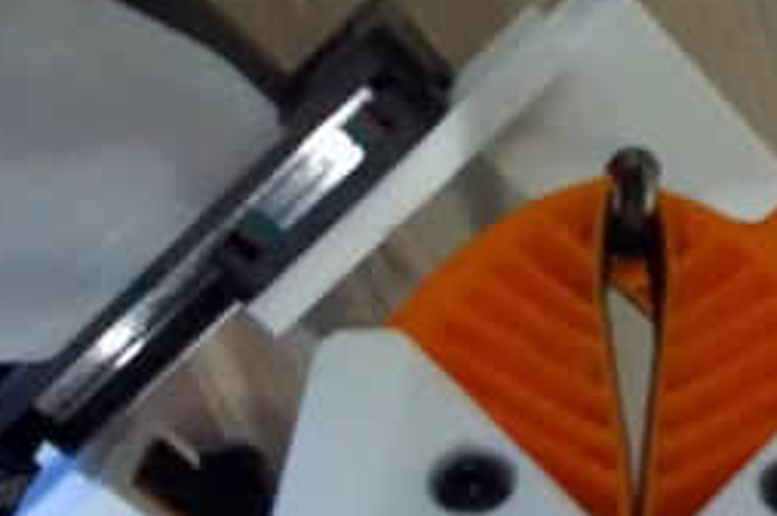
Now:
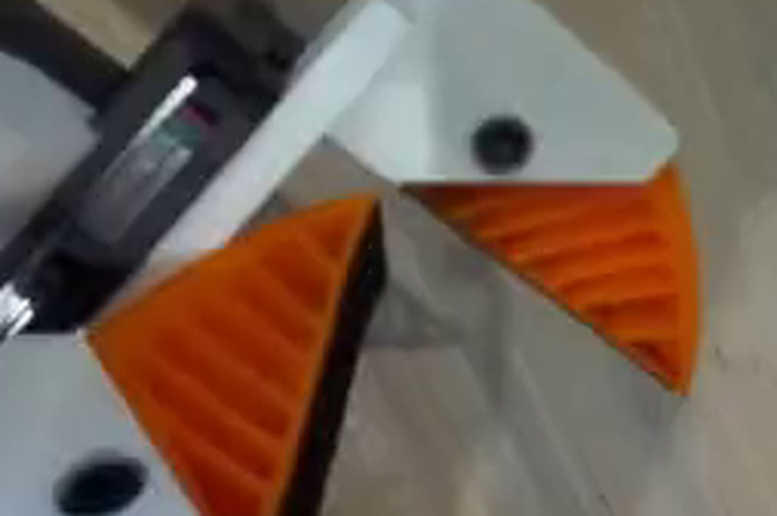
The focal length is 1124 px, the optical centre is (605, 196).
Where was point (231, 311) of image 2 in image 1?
moved
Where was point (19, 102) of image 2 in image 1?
[222, 83]
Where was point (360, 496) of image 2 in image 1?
out of view
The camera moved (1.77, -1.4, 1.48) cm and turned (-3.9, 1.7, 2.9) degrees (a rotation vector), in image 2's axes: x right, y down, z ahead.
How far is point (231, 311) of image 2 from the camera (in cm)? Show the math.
In image 1: it moved, so can't triangulate
Estimated depth ~ 14.6 cm
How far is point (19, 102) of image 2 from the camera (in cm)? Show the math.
In image 1: (222, 83)
Lens distortion: small
Without the rotation = (222, 83) rotated by (3.9, -1.7, -2.9) degrees = (174, 24)
Parallax in x = 174 - 19 = 155 px
Pixels from centre = 174 - 605 = -431 px
Depth = (focal length * move right - pixels from centre * move ahead) / parallax = (1124 * 1.77 - (-431) * 1.48) / 155 = (1989.48 - (-637.88)) / 155 = 2627.36 / 155 = 17.0 cm
